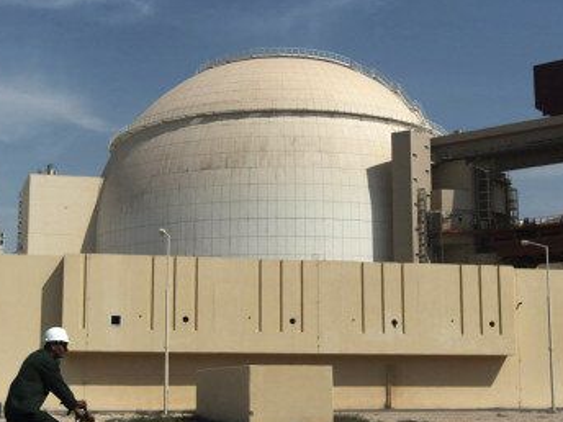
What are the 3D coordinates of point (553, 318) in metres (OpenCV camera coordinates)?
(15.62, 6.15, 57.57)

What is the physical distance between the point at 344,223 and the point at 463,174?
10.4 metres

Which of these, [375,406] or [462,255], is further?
[462,255]

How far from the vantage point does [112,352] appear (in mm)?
50749

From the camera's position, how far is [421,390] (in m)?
54.6

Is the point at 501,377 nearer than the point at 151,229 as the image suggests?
Yes

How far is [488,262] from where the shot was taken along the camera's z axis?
2868 inches

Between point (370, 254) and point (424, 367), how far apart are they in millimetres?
18073

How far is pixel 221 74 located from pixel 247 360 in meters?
32.5

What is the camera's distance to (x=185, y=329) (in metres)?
51.6

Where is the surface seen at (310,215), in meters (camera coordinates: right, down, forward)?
(2.02, 0.29, 70.59)

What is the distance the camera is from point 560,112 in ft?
244

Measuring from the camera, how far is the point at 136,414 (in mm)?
43693

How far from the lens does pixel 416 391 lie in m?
54.4

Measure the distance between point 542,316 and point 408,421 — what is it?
76.1 ft

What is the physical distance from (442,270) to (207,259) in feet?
43.0

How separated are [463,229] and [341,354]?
22.7 metres

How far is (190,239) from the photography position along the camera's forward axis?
71.0 meters

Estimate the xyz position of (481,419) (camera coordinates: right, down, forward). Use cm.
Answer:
(780, 813, 3894)

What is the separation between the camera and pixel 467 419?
39.2 m

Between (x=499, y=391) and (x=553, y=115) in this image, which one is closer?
(x=499, y=391)
